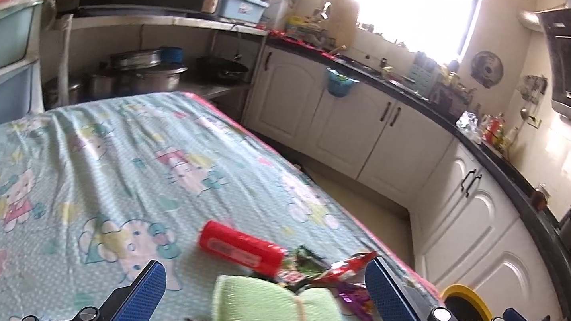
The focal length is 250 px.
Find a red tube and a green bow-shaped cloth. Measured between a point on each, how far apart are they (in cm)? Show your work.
Red tube: at (263, 257), depth ≈ 24.4 cm
Green bow-shaped cloth: at (259, 320), depth ≈ 17.9 cm
Gap in the image plane ≈ 3.8 cm
Depth gap = 24.4 - 17.9 = 6.5 cm
Distance = √(gap in the image plane² + depth gap²) = √(3.8² + 6.5²) = 7.5 cm
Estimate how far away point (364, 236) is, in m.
0.359
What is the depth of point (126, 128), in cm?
39.8
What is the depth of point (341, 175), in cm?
153.7
